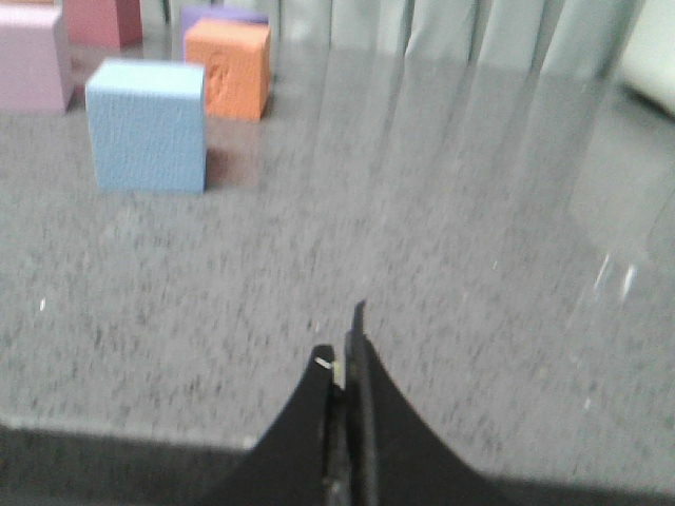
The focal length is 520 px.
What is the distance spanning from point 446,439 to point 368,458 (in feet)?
0.409

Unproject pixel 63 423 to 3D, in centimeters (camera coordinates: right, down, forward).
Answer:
(-9.0, 6.0, 17.4)

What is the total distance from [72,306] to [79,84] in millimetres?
312

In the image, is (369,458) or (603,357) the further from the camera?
(603,357)

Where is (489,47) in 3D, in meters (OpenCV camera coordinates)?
(0.212, -0.263, 0.712)

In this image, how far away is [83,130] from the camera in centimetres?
38.0

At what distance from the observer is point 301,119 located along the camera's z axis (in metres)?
0.452

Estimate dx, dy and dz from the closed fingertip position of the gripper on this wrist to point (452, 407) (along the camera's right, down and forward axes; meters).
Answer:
(0.042, 0.031, 0.081)

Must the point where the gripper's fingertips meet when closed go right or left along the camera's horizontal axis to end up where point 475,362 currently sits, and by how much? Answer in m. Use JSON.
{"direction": "right", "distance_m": 0.056}

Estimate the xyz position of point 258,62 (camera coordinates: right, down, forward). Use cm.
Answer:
(-5.9, -14.0, 40.9)

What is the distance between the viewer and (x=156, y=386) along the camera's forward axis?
0.624ft

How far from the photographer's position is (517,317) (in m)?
0.248

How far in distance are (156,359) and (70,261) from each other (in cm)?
8.1

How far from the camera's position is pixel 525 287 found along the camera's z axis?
271mm

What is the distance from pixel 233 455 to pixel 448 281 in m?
0.140

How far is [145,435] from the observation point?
0.568ft

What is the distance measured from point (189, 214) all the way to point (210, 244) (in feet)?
0.111

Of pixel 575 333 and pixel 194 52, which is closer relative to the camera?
pixel 575 333

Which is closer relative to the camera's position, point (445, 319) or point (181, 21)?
point (445, 319)

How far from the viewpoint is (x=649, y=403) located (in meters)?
0.211

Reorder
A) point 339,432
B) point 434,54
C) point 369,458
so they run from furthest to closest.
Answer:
point 434,54 > point 339,432 > point 369,458

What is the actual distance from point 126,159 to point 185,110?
46 mm

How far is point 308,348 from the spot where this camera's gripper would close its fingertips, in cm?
10.0

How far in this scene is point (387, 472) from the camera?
67mm

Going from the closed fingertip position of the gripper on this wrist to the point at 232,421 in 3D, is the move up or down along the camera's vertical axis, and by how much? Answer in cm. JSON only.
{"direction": "down", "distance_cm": 3.1}

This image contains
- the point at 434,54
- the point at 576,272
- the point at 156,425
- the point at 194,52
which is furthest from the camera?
the point at 434,54

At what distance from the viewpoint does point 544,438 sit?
0.190 meters
